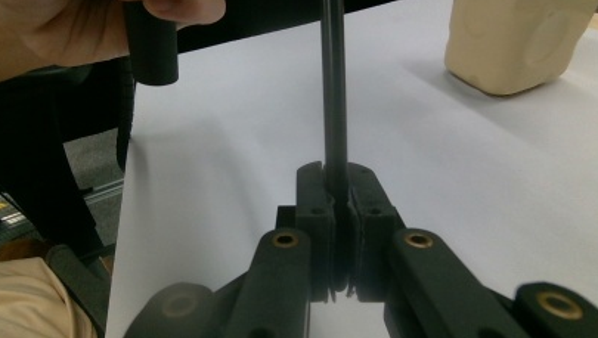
The camera's distance to the spot at pixel (393, 281) comes out to 0.07 metres.
Compared with the spot at pixel (510, 282), the spot at pixel (49, 332) is farther from the lens by 0.07 metres.
Between the spot at pixel (182, 77) and the spot at pixel (77, 50), the nearer to the camera turns out to be the spot at pixel (77, 50).
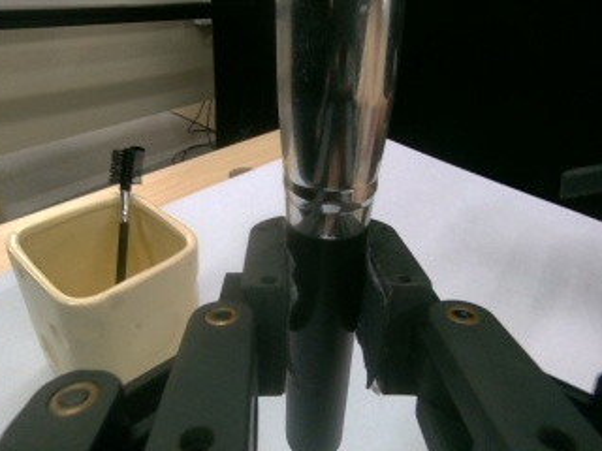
The camera's distance to the spot at pixel (27, 46) comes out to 1.19 metres.
Compared with the small eyebrow brush at (123, 213), the spot at pixel (396, 179) is farther from the lens by 0.32 metres.
Between the makeup brush at (333, 188) and the spot at pixel (23, 98), the nearer to the camera turns out to be the makeup brush at (333, 188).
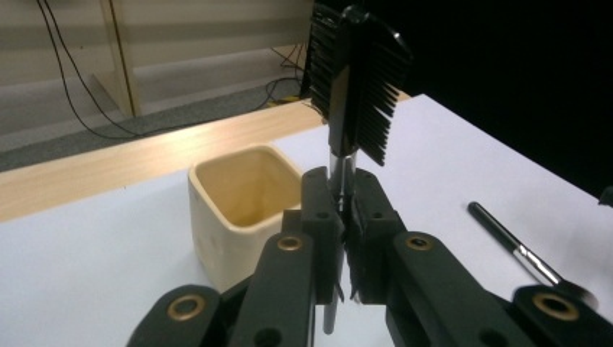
The camera's distance to the makeup brush at (515, 250) comes out to 0.38 metres.
Compared with the beige cup at (240, 210), the spot at pixel (226, 103) is farther from the lens by 1.41 metres.
Between the comb brush at (357, 80) and the spot at pixel (294, 22), the nearer to the camera turns out to be the comb brush at (357, 80).
